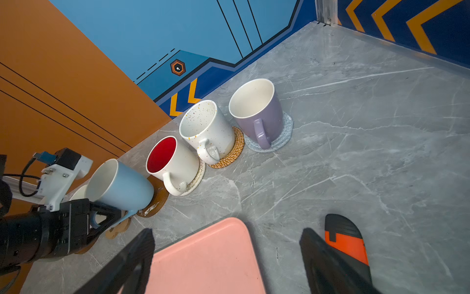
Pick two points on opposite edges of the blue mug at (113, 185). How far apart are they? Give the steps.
True span ≈ 12.1 cm
Opposite edges: (98, 167), (136, 212)
Apparent span = √((136 − 98)² + (212 − 167)²) = 59 px
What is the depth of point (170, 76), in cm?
52.1
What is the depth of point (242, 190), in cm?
30.7
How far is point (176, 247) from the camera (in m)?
0.303
